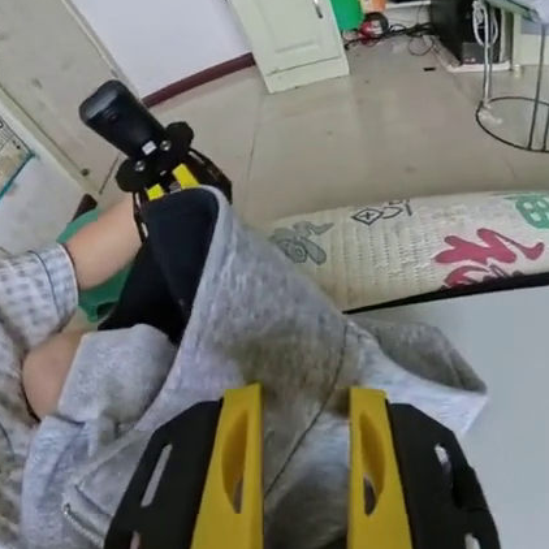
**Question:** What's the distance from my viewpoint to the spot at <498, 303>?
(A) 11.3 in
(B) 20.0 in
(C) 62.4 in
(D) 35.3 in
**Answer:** (A)

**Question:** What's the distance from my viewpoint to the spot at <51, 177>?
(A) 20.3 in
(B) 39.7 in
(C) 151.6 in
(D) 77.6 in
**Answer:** (D)

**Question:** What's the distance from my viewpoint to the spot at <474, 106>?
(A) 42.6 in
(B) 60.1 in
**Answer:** (B)

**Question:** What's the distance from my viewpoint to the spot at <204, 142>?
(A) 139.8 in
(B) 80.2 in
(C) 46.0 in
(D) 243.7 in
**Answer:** (B)

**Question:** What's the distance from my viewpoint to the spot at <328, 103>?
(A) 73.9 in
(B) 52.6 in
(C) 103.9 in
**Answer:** (A)

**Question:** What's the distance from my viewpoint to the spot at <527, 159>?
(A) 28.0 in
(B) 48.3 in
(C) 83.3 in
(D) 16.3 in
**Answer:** (B)

